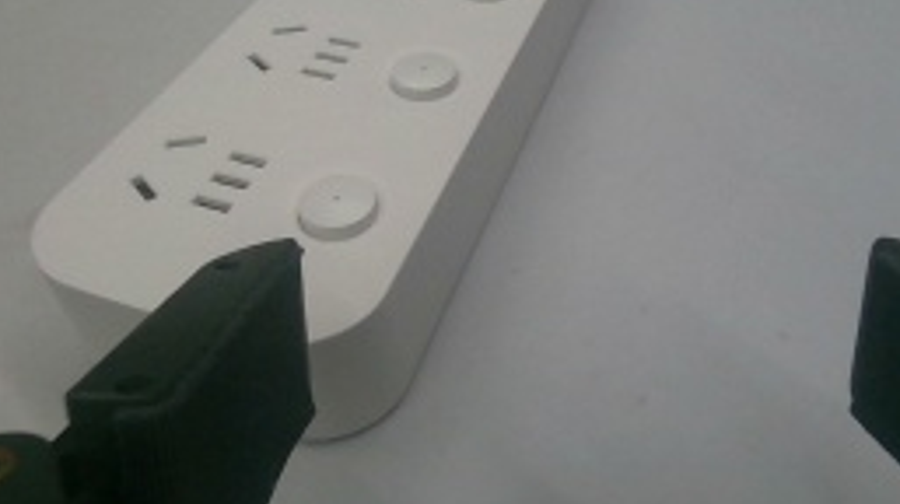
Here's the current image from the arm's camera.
Distance of the round button at (341, 201) from the lens? Use millimeters. Tell me briefly.
Answer:
The depth of the round button at (341, 201) is 139 mm.
The round button at (341, 201) width? Use millimeters. Answer in a sentence.
Answer:
A grasp on the round button at (341, 201) requires a jaw opening of about 14 mm.
Please determine how far apart the power strip at (330, 138) and the round button at (341, 201) are. Use millimeters. Answer in a sentence.
Answer:
The round button at (341, 201) lies at a distance from the power strip at (330, 138) of about 20 mm.
